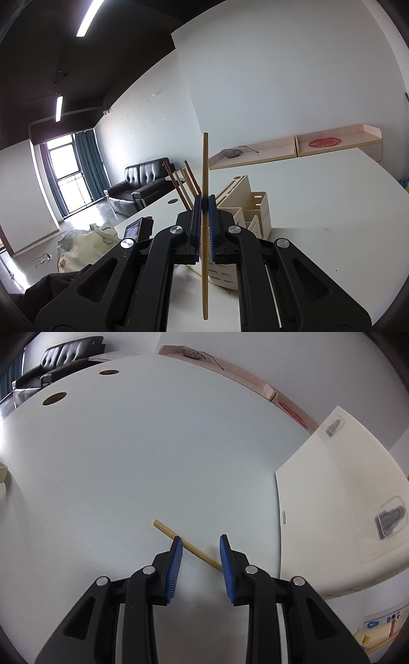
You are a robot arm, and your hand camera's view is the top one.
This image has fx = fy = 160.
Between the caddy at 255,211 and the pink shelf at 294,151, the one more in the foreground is the caddy.
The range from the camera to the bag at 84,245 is 333 millimeters.
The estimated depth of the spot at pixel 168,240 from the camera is 72 millimeters.
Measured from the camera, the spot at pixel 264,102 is 1303 millimeters away.
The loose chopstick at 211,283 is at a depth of 249 millimeters.
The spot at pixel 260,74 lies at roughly 1225 millimeters from the camera.
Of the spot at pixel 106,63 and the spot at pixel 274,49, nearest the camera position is the spot at pixel 274,49.
